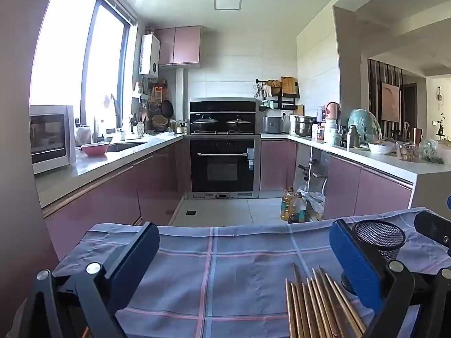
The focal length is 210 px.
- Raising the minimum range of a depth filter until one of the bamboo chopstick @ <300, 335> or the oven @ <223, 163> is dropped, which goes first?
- The bamboo chopstick.
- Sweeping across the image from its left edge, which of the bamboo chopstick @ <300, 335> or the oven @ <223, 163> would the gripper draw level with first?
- The oven.
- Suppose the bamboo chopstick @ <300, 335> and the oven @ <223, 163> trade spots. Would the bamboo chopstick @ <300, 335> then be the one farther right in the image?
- No.
